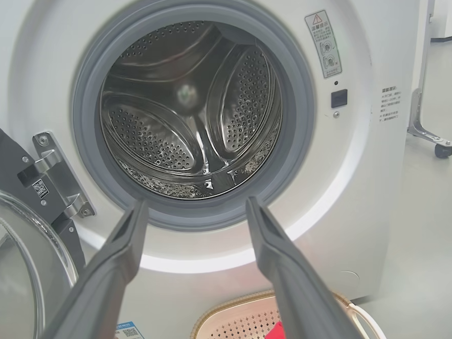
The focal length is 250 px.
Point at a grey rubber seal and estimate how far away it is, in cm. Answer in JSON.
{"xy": [178, 5], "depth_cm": 25.9}
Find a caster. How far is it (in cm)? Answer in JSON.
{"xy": [444, 151], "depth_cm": 82.1}
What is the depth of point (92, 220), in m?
0.37
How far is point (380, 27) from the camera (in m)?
0.26
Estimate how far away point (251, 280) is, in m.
0.42
